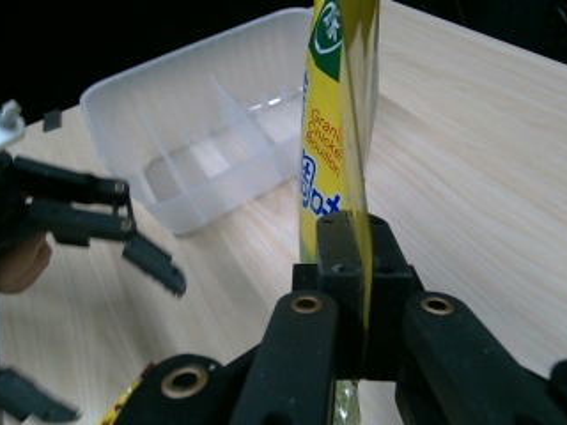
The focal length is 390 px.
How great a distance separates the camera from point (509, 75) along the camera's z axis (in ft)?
1.350

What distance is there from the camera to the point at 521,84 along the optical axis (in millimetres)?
397

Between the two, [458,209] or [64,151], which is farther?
[64,151]

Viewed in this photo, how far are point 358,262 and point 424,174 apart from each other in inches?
11.23

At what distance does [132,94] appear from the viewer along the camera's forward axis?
0.377 metres

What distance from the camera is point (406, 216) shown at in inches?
12.27

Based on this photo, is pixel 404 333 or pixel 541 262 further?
pixel 541 262

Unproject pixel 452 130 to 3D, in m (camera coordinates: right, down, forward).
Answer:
(0.168, -0.082, 0.370)

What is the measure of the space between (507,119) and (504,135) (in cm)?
2.6

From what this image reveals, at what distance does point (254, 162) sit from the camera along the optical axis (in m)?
0.318

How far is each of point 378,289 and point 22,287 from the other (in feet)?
0.775

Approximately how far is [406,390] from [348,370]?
13 mm

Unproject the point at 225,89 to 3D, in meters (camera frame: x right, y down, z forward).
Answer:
(-0.057, -0.123, 0.390)

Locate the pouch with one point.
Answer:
[339,114]

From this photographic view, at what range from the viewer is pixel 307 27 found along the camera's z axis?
1.321 ft

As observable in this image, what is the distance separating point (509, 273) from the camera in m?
0.262

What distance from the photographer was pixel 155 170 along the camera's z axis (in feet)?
1.348

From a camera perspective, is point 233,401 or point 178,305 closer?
point 233,401
